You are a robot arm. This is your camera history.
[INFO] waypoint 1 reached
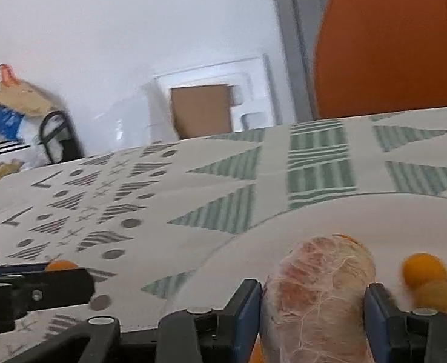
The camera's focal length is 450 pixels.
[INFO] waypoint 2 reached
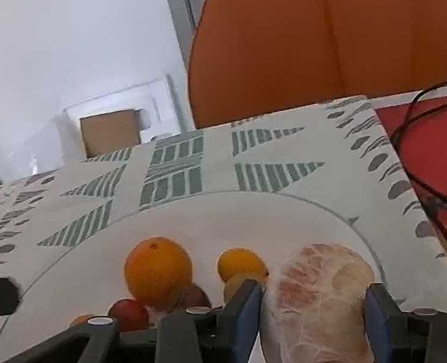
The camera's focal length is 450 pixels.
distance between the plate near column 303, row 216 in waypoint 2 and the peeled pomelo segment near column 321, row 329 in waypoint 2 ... 13.8 cm
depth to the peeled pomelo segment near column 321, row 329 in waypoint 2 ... 11.5 cm
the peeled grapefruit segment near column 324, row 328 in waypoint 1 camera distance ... 11.4 cm
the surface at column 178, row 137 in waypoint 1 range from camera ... 179.4 cm
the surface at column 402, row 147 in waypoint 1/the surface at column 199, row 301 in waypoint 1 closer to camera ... the surface at column 199, row 301 in waypoint 1
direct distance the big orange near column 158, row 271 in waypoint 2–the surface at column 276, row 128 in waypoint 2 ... 25.0 cm
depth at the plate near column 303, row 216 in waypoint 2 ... 25.0 cm
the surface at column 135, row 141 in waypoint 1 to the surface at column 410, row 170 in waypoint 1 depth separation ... 135.7 cm
